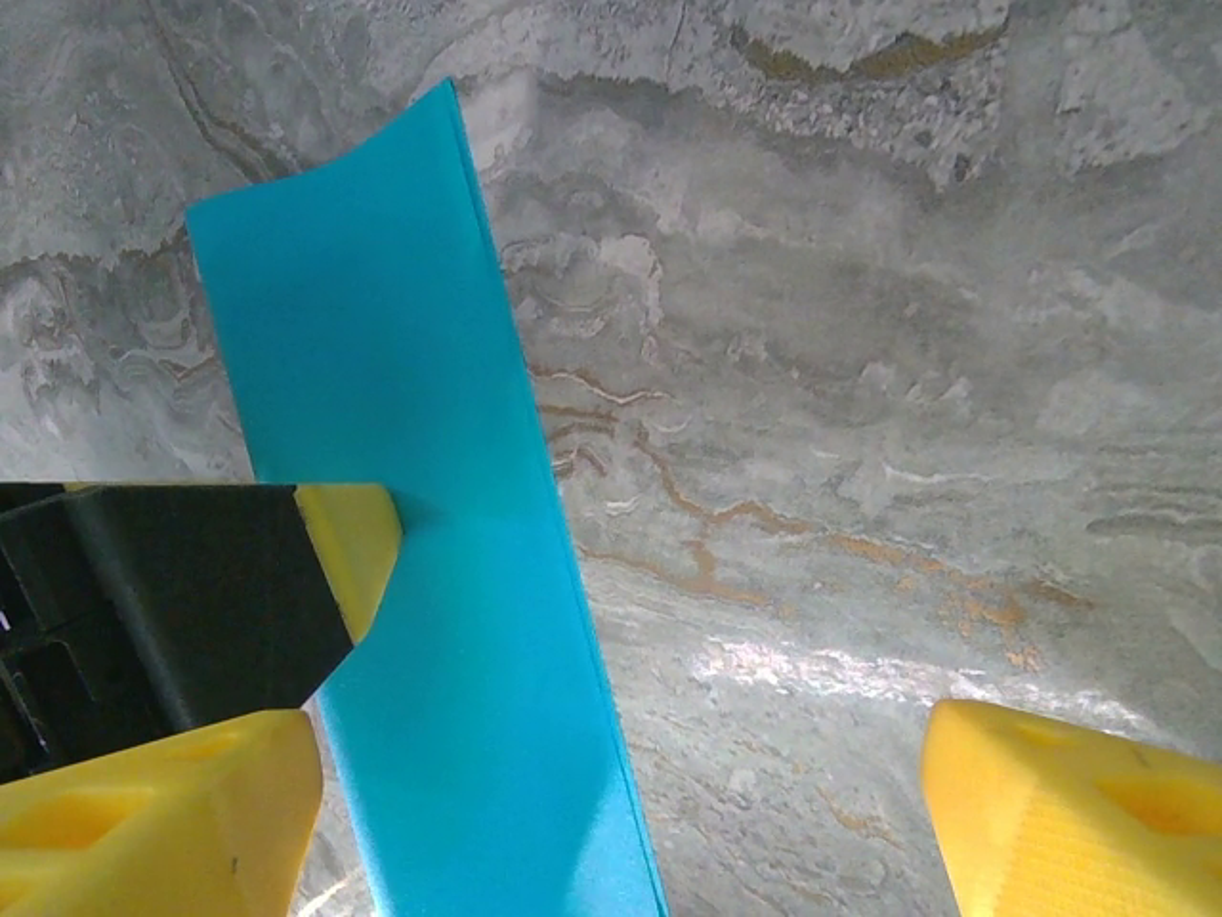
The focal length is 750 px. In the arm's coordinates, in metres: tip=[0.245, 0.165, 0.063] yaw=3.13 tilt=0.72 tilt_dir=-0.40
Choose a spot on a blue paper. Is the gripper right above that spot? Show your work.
Blue paper: at (350, 272)
Where the gripper would land: (797, 616)
Gap right in the image ≈ -0.117 m
Gap up in the image ≈ 0.064 m
Image right, in the arm's axes = (cos(yaw), sin(yaw)) = (cos(3.13), sin(3.13)) = (-1.000, 0.012)
Image up, in the arm's axes = (-sin(yaw), cos(yaw)) = (-0.012, -1.000)
Move = gap right · image right + gap up · image up = -0.117 · (-1.000, 0.012) + 0.064 · (-0.012, -1.000) = (0.116, -0.065) m
Target = tip + move = (0.245, 0.165) + (0.116, -0.065) = (0.361, 0.100) m
Distance to move = √(0.116² + (-0.065)²) = 0.133 m
Lined up (within 0.02 m)? 0.133 ≥ 0.02, so no
